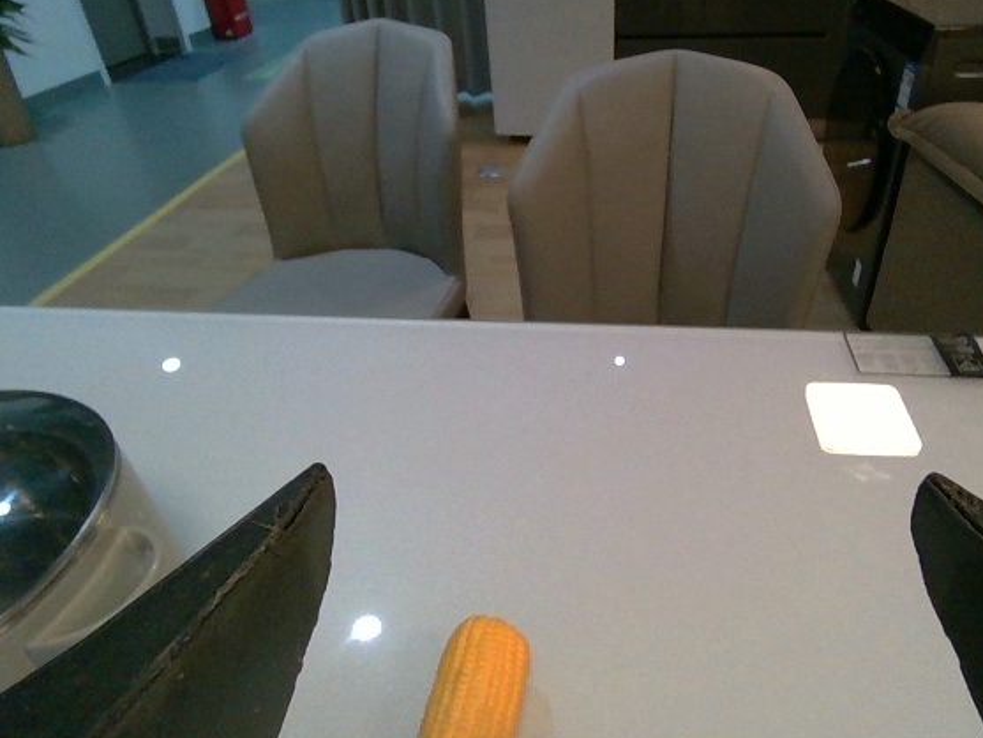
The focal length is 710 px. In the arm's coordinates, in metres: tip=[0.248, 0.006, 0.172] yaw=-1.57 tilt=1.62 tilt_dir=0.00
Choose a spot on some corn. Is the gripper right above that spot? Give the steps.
Corn: at (473, 687)
Spot straight below the gripper: below the image
Gap right in the image ≈ -0.066 m
Gap up in the image ≈ 0.168 m
Image right, in the arm's axes = (cos(yaw), sin(yaw)) = (cos(-1.57), sin(-1.57)) = (0.001, -1.000)
Image up, in the arm's axes = (-sin(yaw), cos(yaw)) = (1.000, 0.001)
Move = gap right × image right + gap up × image up = -0.066 × (0.001, -1.000) + 0.168 × (1.000, 0.001) = (0.168, 0.066) m
Target = tip + move = (0.248, 0.006) + (0.168, 0.066) = (0.416, 0.072) m
Distance to move = √(0.168² + 0.066²) = 0.180 m
Lined up (within 0.02 m)? 0.180 ≥ 0.02, so no
